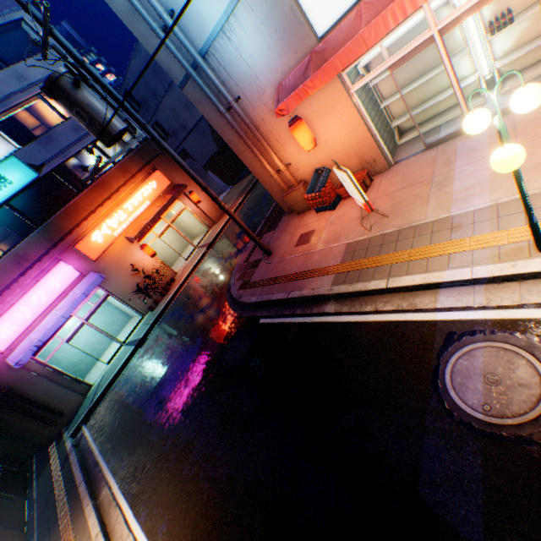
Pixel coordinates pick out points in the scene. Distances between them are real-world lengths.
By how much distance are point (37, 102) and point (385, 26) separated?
1786cm

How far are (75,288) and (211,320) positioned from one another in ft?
28.6

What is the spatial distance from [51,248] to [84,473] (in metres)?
10.2

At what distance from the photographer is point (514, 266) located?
390 centimetres

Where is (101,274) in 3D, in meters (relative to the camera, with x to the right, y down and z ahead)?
(-8.81, 0.20, 14.06)

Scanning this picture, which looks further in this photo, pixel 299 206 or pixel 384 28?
pixel 299 206

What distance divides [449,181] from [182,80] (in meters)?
8.36

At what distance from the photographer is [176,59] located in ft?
25.7

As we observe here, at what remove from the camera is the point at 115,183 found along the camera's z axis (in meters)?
15.8

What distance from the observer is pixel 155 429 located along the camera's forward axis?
25.5ft

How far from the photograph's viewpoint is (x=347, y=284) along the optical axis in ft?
19.8

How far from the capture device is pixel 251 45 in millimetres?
7078

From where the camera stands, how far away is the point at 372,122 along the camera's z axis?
7859 millimetres

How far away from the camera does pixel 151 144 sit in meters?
7.74

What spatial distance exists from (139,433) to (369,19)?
11.9 m

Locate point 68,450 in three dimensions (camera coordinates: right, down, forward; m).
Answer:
(-7.90, 7.01, 10.55)

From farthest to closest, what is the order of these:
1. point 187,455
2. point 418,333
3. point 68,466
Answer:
point 68,466, point 187,455, point 418,333

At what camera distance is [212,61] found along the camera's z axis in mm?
7801

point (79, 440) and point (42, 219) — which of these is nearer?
point (79, 440)

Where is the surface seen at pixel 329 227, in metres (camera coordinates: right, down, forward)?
(1.80, -1.31, 8.28)

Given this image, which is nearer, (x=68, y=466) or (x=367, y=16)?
(x=367, y=16)

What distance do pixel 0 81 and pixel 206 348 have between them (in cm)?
1656

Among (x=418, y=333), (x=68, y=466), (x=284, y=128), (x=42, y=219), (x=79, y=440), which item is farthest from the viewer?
(x=42, y=219)
